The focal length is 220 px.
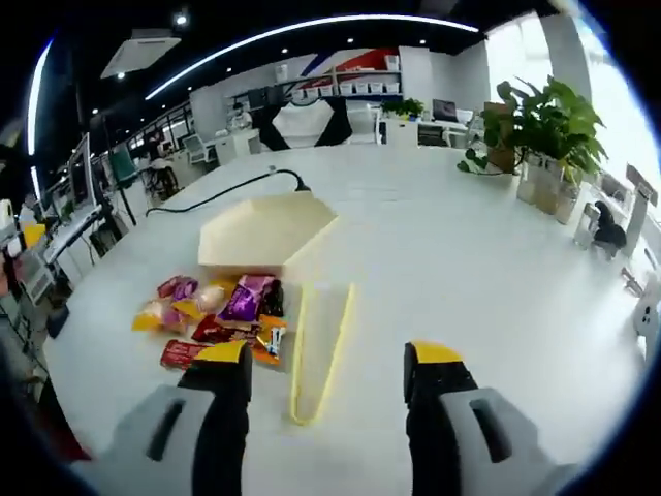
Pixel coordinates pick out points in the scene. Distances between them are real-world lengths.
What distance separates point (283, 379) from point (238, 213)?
296mm

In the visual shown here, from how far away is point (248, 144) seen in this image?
10.277 ft

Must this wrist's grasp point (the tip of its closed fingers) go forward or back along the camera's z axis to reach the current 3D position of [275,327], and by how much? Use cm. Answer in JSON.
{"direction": "forward", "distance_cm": 4.4}

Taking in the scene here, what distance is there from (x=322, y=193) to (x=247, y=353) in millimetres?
380

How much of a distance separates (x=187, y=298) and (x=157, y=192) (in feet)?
15.94

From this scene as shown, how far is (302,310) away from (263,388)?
84mm

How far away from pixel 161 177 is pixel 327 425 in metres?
4.79

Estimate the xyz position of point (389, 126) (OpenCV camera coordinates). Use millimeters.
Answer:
(741, -1424, 2229)

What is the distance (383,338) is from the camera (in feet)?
0.56

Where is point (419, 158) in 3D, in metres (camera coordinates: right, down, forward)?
(0.307, -0.292, 0.636)

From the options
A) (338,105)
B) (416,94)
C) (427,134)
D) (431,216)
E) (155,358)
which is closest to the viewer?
(155,358)

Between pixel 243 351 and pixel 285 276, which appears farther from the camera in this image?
pixel 285 276

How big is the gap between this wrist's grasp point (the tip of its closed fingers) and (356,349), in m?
0.05

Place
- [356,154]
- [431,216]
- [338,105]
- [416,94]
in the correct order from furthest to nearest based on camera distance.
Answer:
[416,94] → [338,105] → [356,154] → [431,216]

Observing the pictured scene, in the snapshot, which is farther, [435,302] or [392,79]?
[392,79]

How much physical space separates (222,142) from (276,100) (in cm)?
124.3

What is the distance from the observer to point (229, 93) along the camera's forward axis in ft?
13.54

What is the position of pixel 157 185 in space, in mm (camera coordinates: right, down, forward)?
(-3522, -1267, 3367)

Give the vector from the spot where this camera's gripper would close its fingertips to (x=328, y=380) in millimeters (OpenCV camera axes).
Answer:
(-10, 48, 17)

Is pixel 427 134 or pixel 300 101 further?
pixel 427 134

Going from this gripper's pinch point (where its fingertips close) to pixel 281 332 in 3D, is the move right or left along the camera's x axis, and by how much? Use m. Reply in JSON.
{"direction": "left", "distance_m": 0.049}

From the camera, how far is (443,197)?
379mm

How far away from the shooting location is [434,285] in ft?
0.69

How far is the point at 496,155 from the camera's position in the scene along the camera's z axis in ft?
1.73

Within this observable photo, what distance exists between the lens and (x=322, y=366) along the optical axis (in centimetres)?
15.5

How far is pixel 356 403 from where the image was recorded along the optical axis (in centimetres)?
12.7

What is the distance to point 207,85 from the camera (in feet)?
12.57
